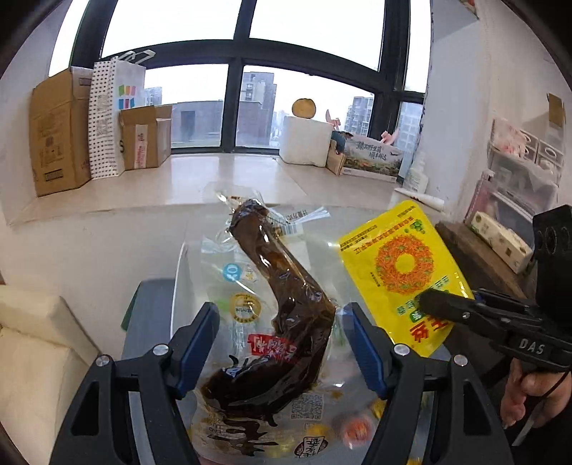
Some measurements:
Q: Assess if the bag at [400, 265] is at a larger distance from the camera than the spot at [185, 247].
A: no
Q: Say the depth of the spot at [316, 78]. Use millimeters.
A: about 757 mm
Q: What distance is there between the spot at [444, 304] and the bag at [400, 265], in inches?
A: about 1.9 in
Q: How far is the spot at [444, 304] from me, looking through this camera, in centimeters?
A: about 11.7 cm
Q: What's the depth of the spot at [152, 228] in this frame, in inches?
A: about 15.5 in
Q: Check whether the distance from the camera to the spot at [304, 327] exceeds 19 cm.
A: no
